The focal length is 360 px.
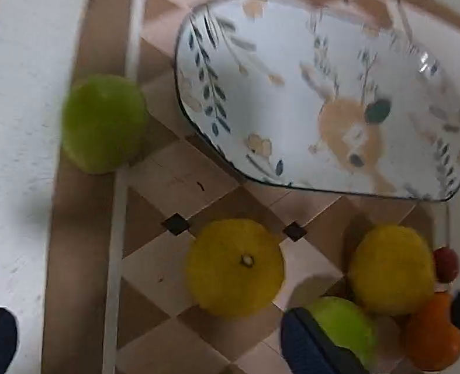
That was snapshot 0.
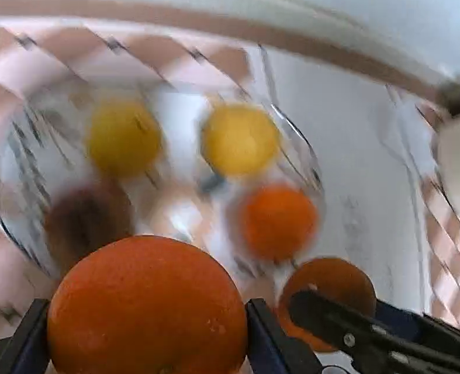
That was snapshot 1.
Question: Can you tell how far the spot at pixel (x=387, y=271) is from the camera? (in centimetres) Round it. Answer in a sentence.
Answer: The spot at pixel (x=387, y=271) sits about 41 cm away.

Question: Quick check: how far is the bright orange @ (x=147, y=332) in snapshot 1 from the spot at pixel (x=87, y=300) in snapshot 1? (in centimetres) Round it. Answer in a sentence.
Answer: That's roughly 2 cm.

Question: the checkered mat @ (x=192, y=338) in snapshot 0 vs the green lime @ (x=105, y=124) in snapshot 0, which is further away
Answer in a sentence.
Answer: I think the checkered mat.

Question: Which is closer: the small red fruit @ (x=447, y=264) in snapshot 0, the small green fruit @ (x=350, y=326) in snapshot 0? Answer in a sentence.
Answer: The closer one is the small green fruit.

